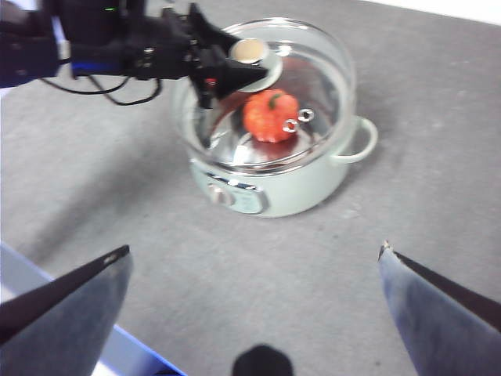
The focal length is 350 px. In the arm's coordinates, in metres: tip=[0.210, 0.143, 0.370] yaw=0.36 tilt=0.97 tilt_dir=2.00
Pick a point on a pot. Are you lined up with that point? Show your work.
Pot: pixel (313, 184)
Spot straight below the gripper: (284, 372)
Gap right in the image ≈ 0.049 m
Gap up in the image ≈ 0.206 m
Image right, in the arm's axes = (cos(yaw), sin(yaw)) = (cos(0.36), sin(0.36)) = (0.936, 0.352)
Image up, in the arm's axes = (-sin(yaw), cos(yaw)) = (-0.352, 0.936)
Move = gap right · image right + gap up · image up = 0.049 · (0.936, 0.352) + 0.206 · (-0.352, 0.936) = (-0.027, 0.210) m
Goal = tip + move = (0.210, 0.143) + (-0.027, 0.210) = (0.183, 0.353) m
Distance to move = √((-0.027)² + 0.210²) = 0.212 m
Lined up (within 0.02 m)? 0.212 ≥ 0.02, so no
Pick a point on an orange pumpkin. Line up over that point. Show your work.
Orange pumpkin: pixel (268, 117)
Spot straight below the gripper: (284, 372)
Gap right in the image ≈ -0.008 m
Gap up in the image ≈ 0.312 m
Image right, in the arm's axes = (cos(yaw), sin(yaw)) = (cos(0.36), sin(0.36)) = (0.936, 0.352)
Image up, in the arm's axes = (-sin(yaw), cos(yaw)) = (-0.352, 0.936)
Move = gap right · image right + gap up · image up = -0.008 · (0.936, 0.352) + 0.312 · (-0.352, 0.936) = (-0.117, 0.289) m
Goal = tip + move = (0.210, 0.143) + (-0.117, 0.289) = (0.093, 0.432) m
Distance to move = √((-0.117)² + 0.289²) = 0.312 m
Already lined up (within 0.02 m)? 0.312 ≥ 0.02, so no
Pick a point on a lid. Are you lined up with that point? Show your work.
Lid: pixel (313, 70)
Spot straight below the gripper: (284, 372)
Gap right in the image ≈ 0.061 m
Gap up in the image ≈ 0.376 m
Image right, in the arm's axes = (cos(yaw), sin(yaw)) = (cos(0.36), sin(0.36)) = (0.936, 0.352)
Image up, in the arm's axes = (-sin(yaw), cos(yaw)) = (-0.352, 0.936)
Move = gap right · image right + gap up · image up = 0.061 · (0.936, 0.352) + 0.376 · (-0.352, 0.936) = (-0.075, 0.373) m
Goal = tip + move = (0.210, 0.143) + (-0.075, 0.373) = (0.135, 0.516) m
Distance to move = √((-0.075)² + 0.373²) = 0.380 m
Lined up (within 0.02 m)? 0.380 ≥ 0.02, so no
